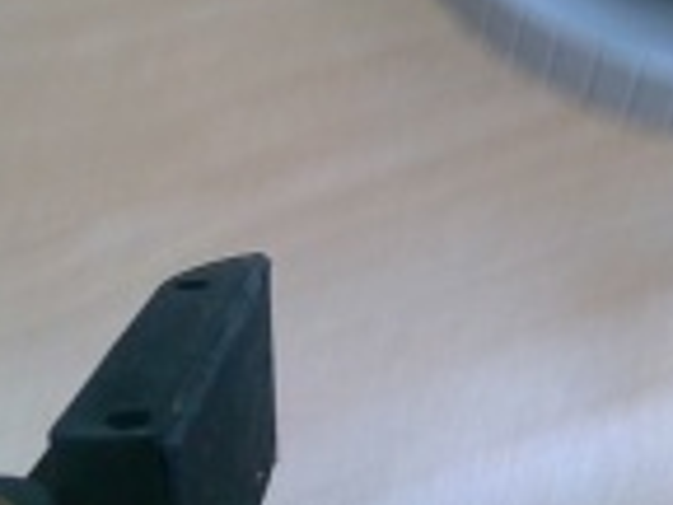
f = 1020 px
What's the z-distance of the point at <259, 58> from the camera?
0.237 m

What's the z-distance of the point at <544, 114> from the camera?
0.228 m

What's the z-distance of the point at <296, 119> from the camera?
0.224 m

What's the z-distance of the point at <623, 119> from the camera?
0.227 m

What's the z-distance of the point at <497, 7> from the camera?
0.236 m

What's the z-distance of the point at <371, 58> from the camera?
0.239 m

